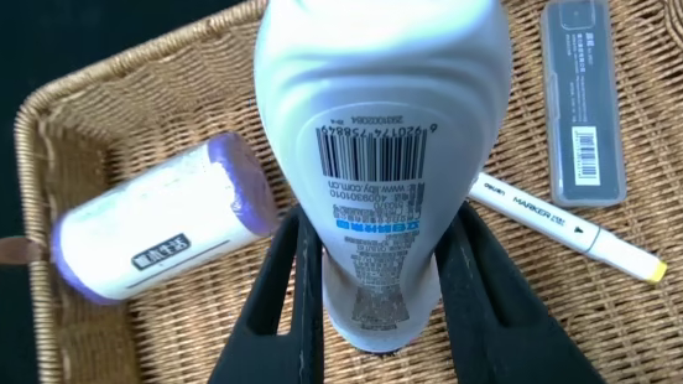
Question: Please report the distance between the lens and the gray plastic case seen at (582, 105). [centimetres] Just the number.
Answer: 22.4

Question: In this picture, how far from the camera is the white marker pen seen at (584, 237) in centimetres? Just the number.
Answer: 21.0

